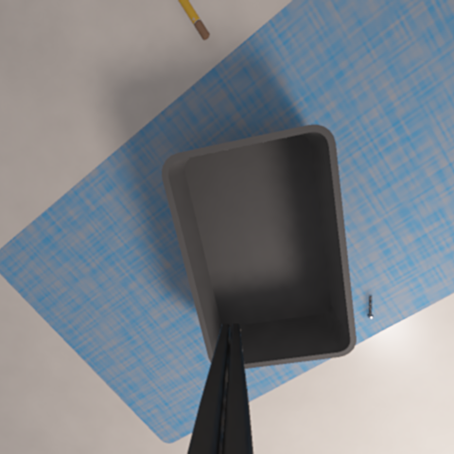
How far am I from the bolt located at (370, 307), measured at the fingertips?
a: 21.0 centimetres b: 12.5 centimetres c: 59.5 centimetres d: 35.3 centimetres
a
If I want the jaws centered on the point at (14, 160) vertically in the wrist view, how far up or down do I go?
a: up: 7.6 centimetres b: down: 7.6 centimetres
a
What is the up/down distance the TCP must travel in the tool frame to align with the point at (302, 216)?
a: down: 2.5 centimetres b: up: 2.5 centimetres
b
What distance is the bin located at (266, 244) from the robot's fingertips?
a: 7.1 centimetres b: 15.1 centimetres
b
